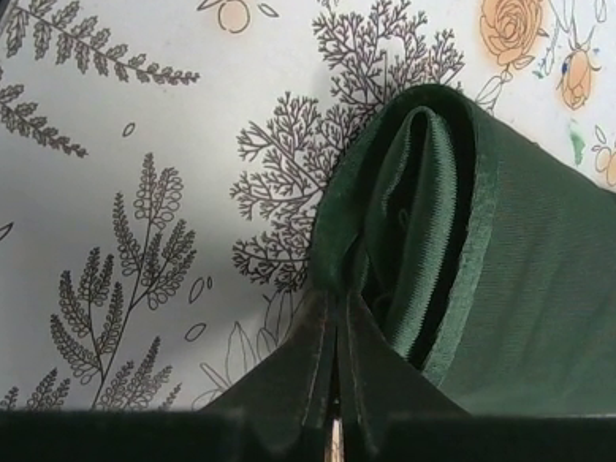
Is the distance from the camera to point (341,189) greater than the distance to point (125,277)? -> Yes.
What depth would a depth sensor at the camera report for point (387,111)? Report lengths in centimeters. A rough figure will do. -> 15 cm.
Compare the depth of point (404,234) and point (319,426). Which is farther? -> Point (404,234).
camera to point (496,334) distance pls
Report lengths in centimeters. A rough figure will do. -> 15 cm.
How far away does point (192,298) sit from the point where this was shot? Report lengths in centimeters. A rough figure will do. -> 14 cm.
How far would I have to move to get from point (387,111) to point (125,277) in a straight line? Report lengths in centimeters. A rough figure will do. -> 7 cm.
